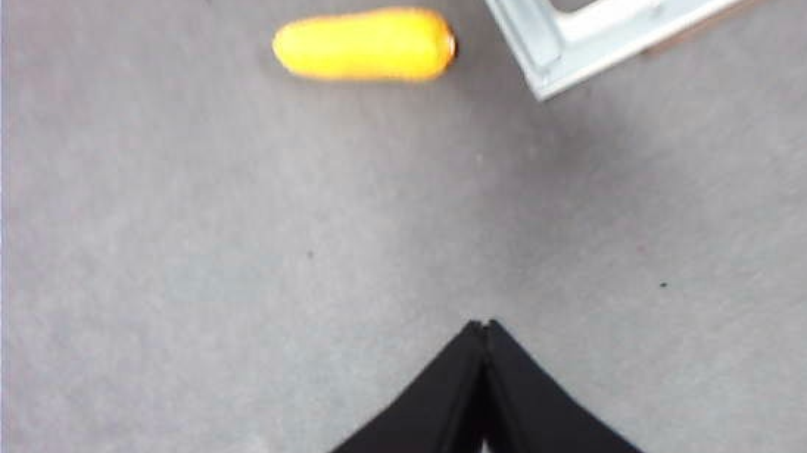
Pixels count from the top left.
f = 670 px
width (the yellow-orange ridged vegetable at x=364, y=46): 4.6 centimetres.
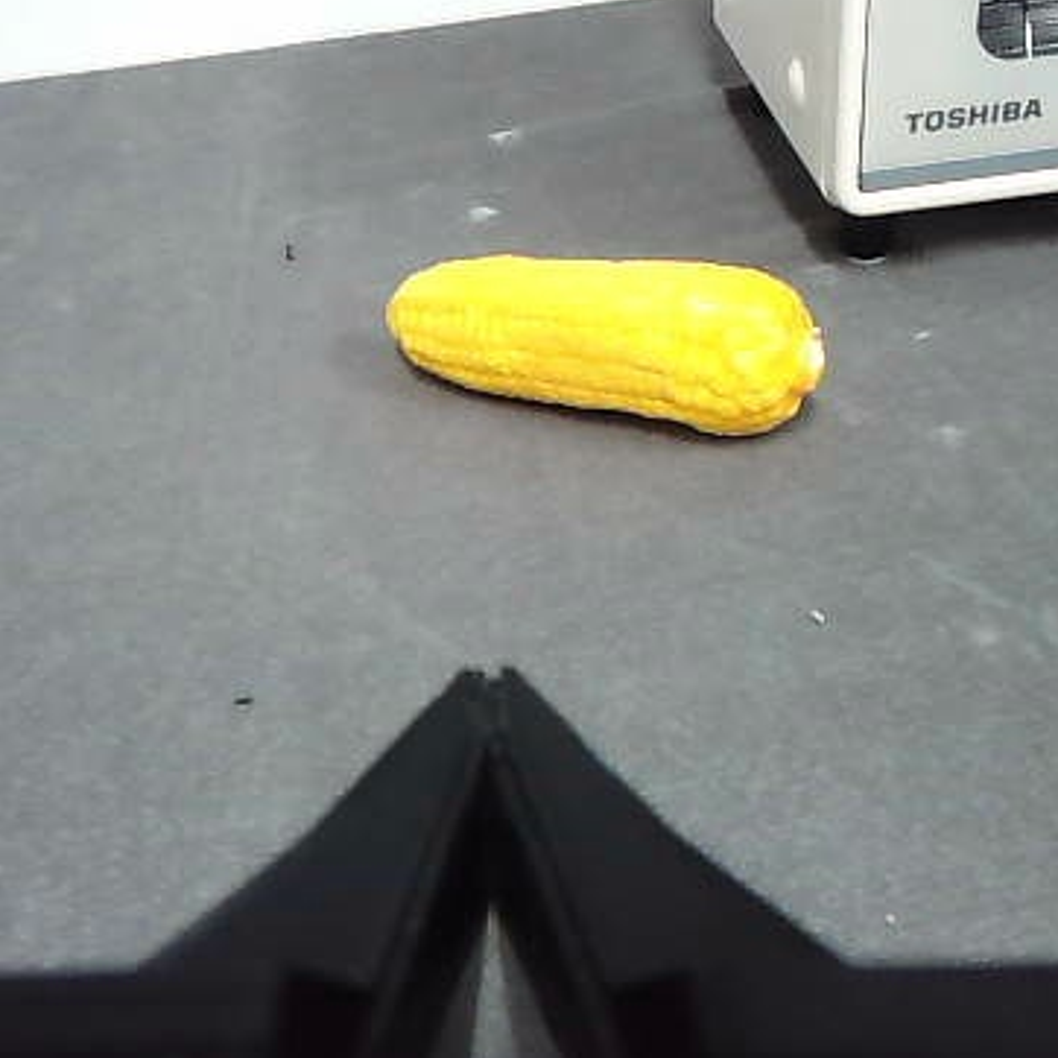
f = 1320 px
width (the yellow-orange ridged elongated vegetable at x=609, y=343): 4.4 centimetres.
